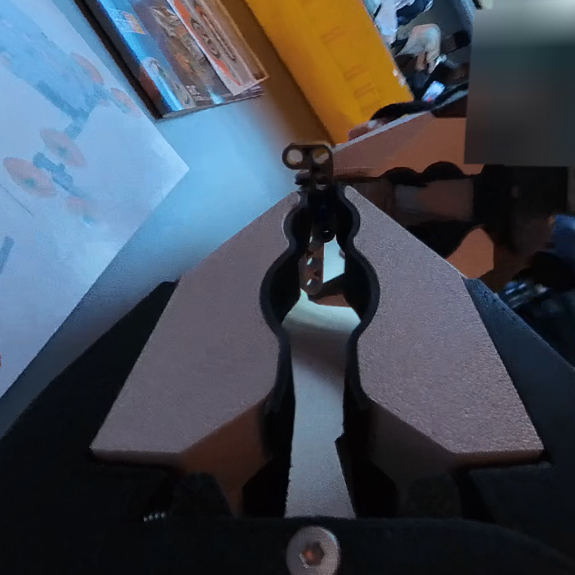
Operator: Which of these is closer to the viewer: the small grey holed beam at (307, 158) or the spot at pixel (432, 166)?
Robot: small grey holed beam at (307, 158)
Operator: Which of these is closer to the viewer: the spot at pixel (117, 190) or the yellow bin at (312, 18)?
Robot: spot at pixel (117, 190)
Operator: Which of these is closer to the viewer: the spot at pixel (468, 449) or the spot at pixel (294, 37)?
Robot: spot at pixel (468, 449)
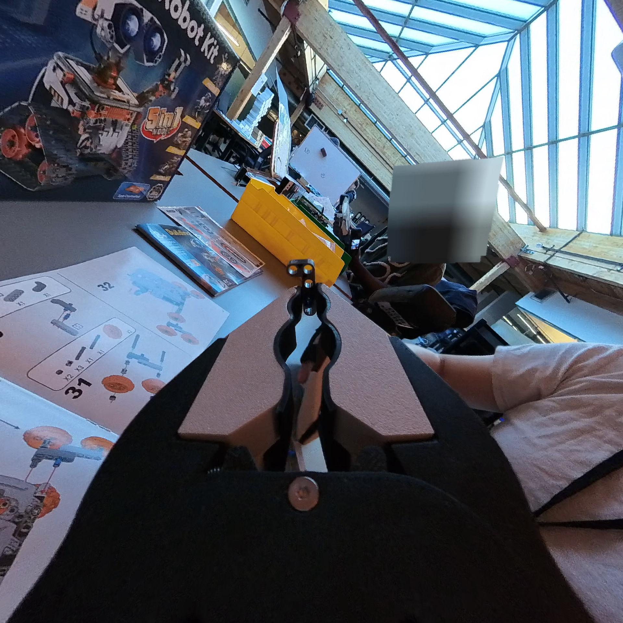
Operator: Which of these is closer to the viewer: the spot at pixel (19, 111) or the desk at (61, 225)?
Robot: spot at pixel (19, 111)
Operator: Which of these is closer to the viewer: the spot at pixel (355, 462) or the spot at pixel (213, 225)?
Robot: spot at pixel (355, 462)
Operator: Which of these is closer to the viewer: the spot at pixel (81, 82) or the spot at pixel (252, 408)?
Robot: spot at pixel (252, 408)
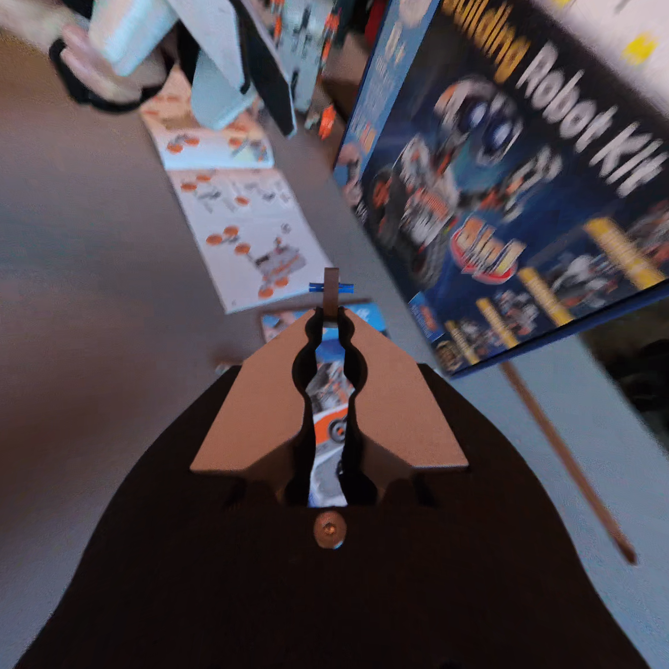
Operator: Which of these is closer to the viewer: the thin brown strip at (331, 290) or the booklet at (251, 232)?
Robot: thin brown strip
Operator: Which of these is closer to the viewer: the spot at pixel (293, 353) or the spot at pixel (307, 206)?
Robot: spot at pixel (293, 353)
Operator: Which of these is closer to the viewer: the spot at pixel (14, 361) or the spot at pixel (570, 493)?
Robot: spot at pixel (14, 361)
